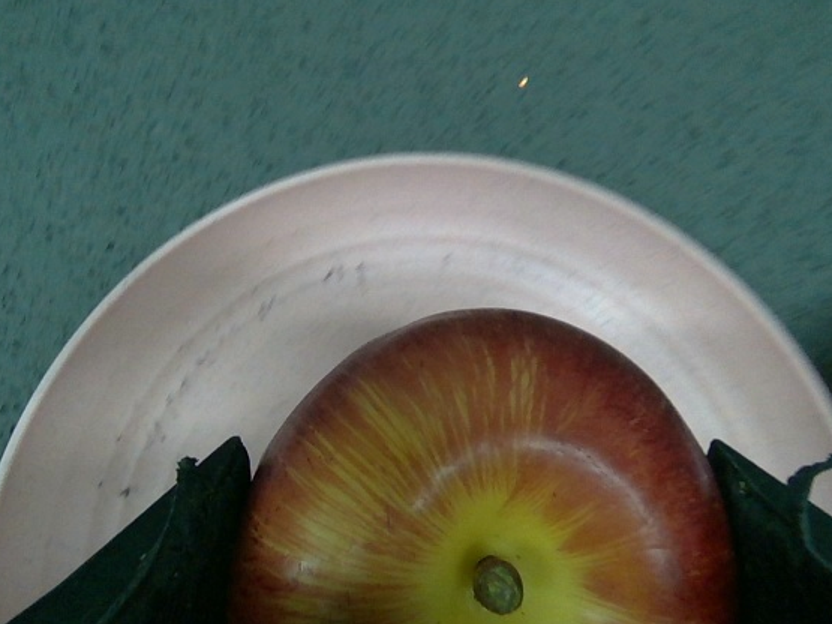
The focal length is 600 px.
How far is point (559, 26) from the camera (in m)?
0.236
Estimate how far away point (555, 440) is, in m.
0.075
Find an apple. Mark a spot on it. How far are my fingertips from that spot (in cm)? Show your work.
Where the fingertips would meet: at (475, 462), depth: about 10.2 cm
Apple: at (486, 521), depth: about 7.4 cm
Ahead = object depth - fingertip depth = 7.4 - 10.2 = -2.8 cm
Right of the fingertips: about -0.1 cm
Down from the fingertips: about 0.2 cm
Distance = sqrt(ahead^2 + right^2 + down^2) = sqrt((-2.8)^2 + (-0.1)^2 + 0.2^2) = 2.8 cm
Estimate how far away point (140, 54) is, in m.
0.210
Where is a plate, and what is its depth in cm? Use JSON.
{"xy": [213, 338], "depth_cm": 16.7}
